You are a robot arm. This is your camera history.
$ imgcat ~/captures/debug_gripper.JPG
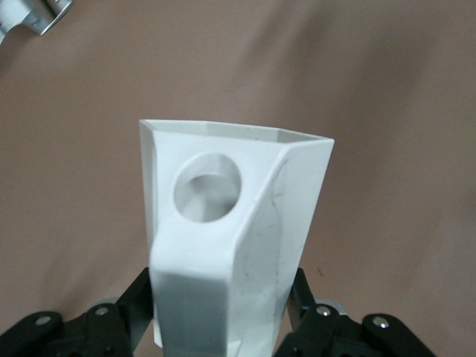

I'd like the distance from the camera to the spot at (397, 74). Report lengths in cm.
60.2 cm.
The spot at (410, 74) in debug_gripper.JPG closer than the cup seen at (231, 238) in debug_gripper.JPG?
No.
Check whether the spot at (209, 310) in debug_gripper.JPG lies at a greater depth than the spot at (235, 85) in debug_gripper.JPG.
No.
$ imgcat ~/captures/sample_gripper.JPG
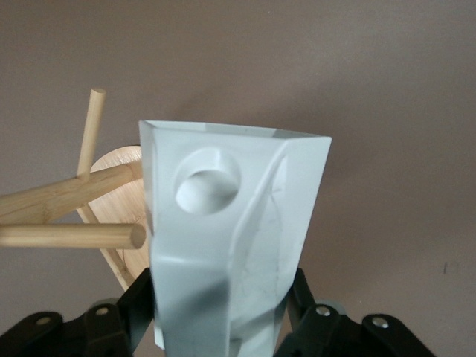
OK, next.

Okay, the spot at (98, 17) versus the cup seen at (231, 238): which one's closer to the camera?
The cup seen at (231, 238).
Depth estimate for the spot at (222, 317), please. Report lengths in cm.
11.6 cm.
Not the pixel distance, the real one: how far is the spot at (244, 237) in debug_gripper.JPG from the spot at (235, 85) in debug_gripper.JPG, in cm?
48.2 cm.
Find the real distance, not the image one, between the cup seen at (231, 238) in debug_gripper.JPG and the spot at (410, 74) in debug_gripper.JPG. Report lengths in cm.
66.8 cm.
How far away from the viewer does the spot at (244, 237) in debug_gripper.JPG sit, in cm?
11.2 cm.
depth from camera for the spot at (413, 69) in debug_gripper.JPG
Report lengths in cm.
61.0 cm.
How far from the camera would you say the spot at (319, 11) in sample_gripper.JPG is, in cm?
37.7 cm.
